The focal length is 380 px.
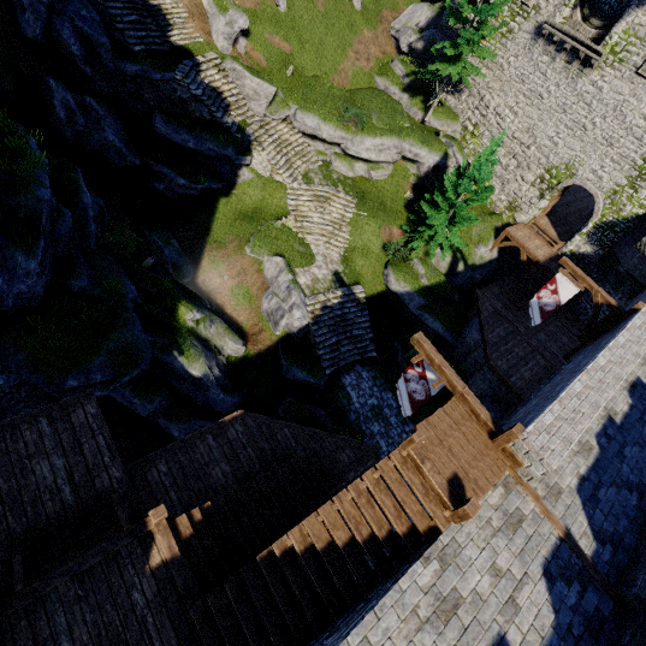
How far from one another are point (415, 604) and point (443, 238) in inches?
764

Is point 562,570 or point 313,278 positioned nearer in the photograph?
point 562,570

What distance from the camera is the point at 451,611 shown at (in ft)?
23.8

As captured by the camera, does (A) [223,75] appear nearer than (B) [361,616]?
No

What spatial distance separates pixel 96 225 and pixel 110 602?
12755 mm

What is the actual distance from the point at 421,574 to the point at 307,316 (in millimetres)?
13541

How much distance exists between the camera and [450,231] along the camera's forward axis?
2271cm

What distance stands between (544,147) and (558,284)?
43.8ft

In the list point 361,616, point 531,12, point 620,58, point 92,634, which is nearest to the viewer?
point 361,616

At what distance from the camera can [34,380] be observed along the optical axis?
40.2ft

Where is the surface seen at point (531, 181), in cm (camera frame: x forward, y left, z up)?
(2505, -1431, 980)

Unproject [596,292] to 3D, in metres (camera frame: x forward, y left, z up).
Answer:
(15.22, -11.31, 1.28)

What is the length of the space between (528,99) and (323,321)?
20.0 metres

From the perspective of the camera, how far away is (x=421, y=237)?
23.8 meters

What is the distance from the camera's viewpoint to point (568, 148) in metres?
22.8

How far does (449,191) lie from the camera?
21.0 metres

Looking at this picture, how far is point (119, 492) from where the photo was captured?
32.9ft

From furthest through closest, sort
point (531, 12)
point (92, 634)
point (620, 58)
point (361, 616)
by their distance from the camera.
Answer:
1. point (531, 12)
2. point (620, 58)
3. point (92, 634)
4. point (361, 616)

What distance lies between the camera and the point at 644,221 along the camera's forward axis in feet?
68.2

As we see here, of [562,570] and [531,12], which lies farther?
[531,12]

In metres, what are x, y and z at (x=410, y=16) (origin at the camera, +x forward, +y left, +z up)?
(27.81, -6.77, 23.65)

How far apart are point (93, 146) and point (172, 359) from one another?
11.8m

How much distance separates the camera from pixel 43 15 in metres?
15.9
